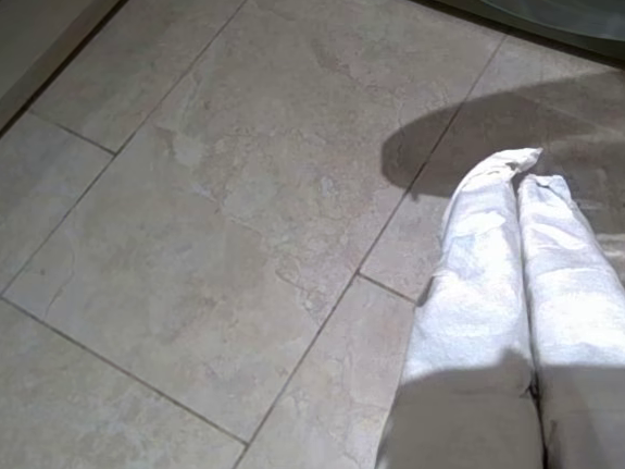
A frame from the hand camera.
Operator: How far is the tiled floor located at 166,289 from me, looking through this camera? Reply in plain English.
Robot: Close to 80.1 centimeters.
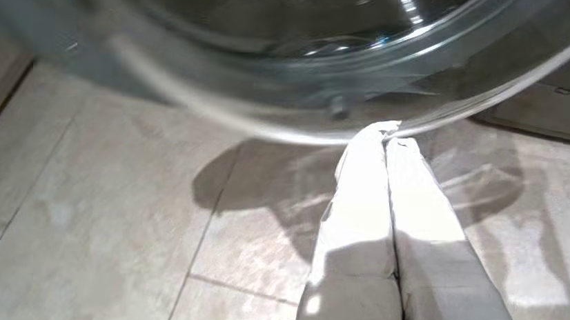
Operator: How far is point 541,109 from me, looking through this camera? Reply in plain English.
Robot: Close to 66.5 centimeters.
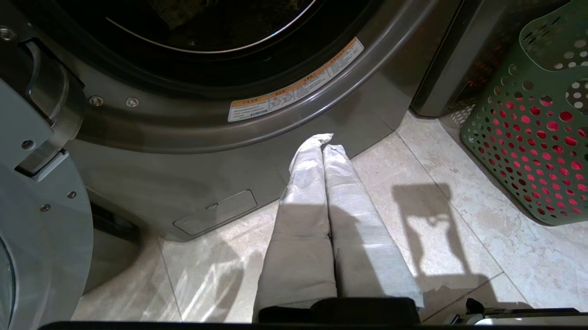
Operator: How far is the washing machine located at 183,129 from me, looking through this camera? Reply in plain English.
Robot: Close to 40.2 centimeters.
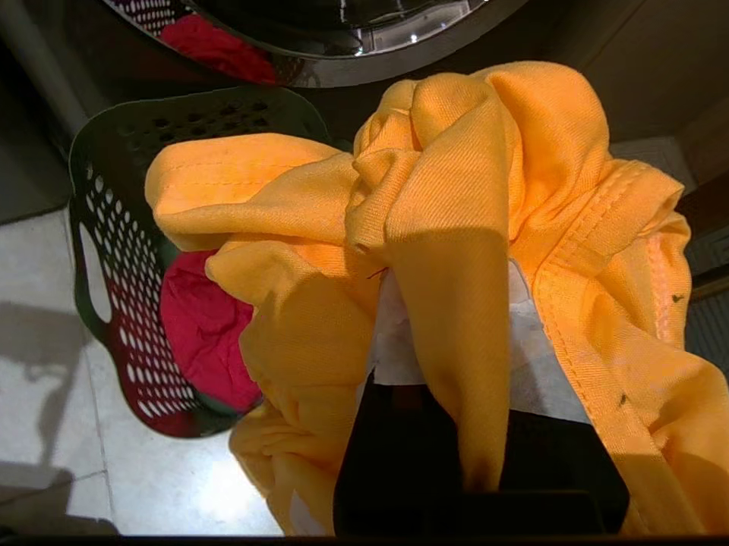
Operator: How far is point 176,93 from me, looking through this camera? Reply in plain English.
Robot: Close to 59.8 centimeters.
